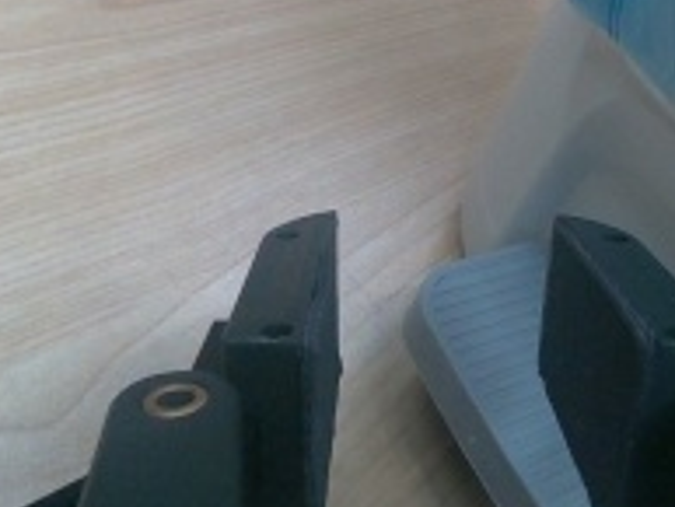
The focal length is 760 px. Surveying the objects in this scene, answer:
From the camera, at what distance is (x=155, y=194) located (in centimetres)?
18.2

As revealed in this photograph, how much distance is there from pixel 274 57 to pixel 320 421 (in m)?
0.160

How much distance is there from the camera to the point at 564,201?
15.1cm

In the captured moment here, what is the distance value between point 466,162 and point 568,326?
12.7cm

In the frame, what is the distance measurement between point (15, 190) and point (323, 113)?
8.4 cm

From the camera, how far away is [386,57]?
238 millimetres

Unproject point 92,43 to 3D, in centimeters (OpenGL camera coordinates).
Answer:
(-6.6, 5.7, -20.8)

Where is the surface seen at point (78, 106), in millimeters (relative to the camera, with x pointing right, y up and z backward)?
(-64, 37, -193)

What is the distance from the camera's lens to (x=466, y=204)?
19.8 centimetres

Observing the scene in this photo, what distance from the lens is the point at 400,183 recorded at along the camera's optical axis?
20.6cm

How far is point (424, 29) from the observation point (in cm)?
25.4

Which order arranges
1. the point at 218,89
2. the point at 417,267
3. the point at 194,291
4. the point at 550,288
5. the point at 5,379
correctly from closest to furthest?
the point at 550,288
the point at 5,379
the point at 194,291
the point at 417,267
the point at 218,89

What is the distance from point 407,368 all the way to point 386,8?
13.8cm

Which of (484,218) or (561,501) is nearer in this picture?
(561,501)

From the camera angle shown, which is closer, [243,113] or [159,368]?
[159,368]

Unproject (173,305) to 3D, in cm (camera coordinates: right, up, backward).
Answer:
(-3.5, -1.1, -16.5)

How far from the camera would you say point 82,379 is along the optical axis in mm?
150

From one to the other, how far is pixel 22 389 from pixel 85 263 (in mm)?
31

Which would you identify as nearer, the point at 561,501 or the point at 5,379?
the point at 561,501

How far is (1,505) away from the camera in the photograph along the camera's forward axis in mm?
132

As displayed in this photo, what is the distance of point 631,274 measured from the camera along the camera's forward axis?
87 mm

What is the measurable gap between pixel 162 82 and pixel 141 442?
15.4cm

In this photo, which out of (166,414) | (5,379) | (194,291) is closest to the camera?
(166,414)
